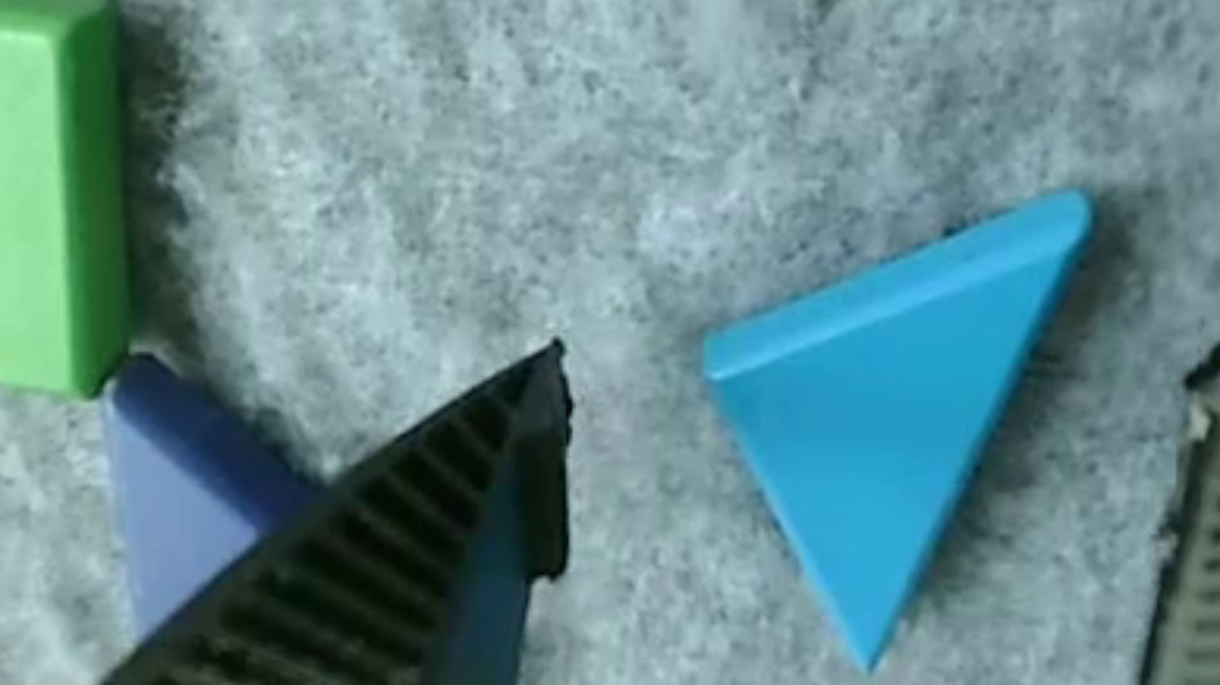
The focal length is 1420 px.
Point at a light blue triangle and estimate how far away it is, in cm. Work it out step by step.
Location: (869, 388)
Edges: (753, 321), (987, 438)
Size in the image = sqrt((987 - 753)^2 + (438 - 321)^2) = 262 px
Physical size: about 2.1 cm
Distance = focal length * physical size / size in the image = 1420 * 2.1 / 262 = 11.4 cm
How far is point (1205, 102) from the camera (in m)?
0.114
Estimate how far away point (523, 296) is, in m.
0.126
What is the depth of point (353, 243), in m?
0.125
